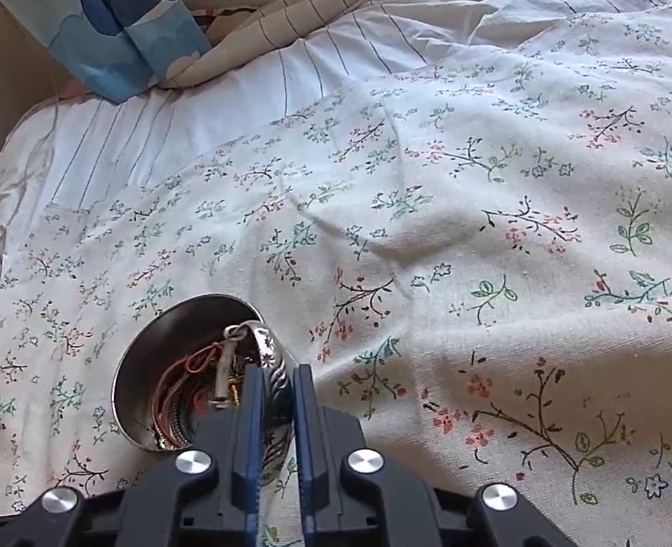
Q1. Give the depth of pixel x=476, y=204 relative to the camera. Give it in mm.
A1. 227 mm

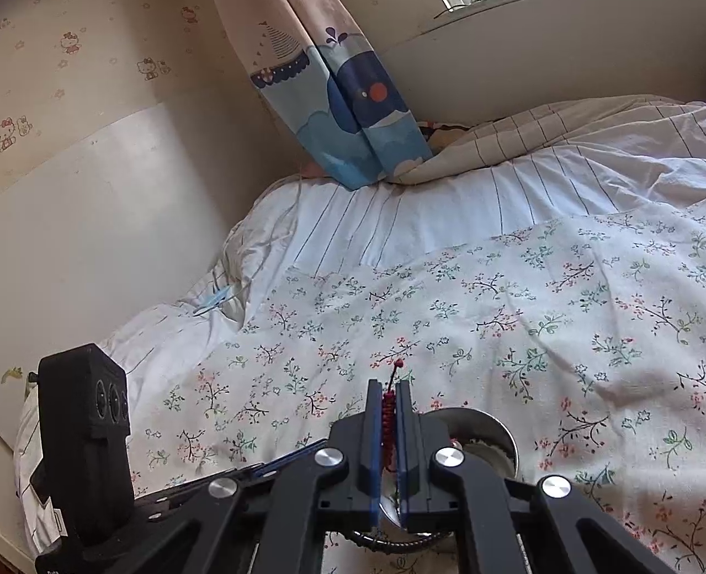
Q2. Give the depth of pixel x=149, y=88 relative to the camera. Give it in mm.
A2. 800 mm

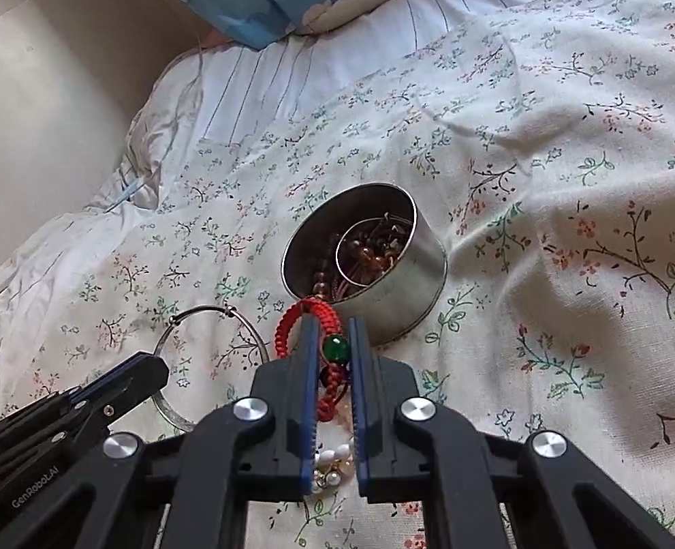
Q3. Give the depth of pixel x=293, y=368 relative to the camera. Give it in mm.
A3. 99 mm

